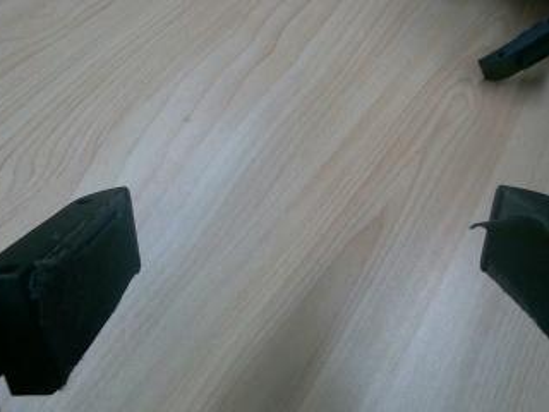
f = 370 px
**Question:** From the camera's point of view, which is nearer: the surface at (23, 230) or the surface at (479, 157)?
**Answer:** The surface at (23, 230).

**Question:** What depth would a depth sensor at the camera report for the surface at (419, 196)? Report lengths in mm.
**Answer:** Approximately 190 mm.

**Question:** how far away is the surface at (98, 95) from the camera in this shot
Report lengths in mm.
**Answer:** Approximately 205 mm.

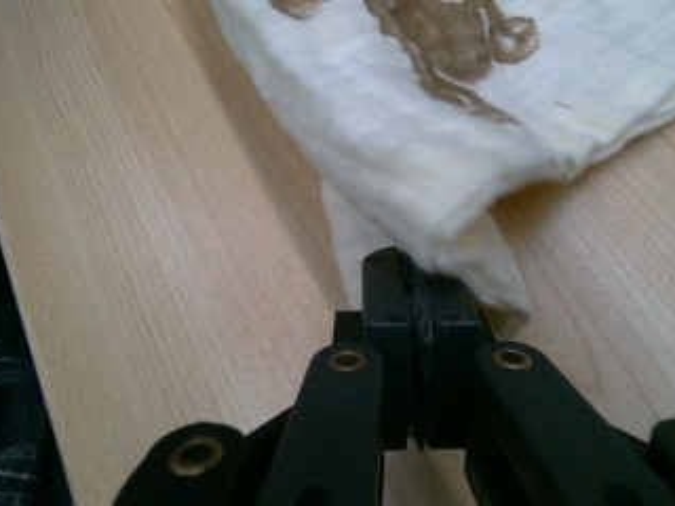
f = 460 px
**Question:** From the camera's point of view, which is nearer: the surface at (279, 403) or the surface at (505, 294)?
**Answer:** The surface at (505, 294).

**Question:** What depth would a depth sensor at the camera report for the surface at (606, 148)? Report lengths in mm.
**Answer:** Approximately 114 mm.

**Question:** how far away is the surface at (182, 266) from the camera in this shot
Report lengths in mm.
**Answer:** Approximately 131 mm.

